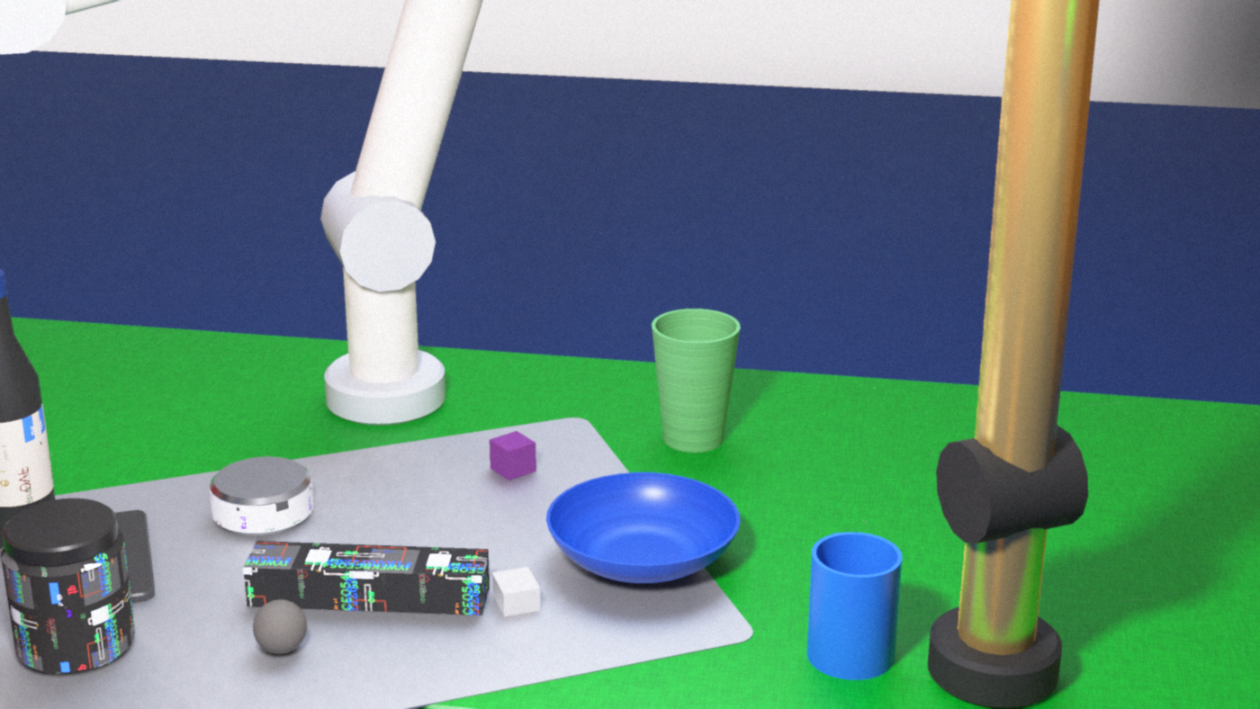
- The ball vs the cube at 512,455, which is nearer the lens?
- the ball
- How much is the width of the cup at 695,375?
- about 7 cm
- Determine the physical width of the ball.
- about 4 cm
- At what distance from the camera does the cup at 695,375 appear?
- about 164 cm
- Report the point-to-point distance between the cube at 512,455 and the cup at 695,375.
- about 18 cm
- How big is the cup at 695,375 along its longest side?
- about 13 cm
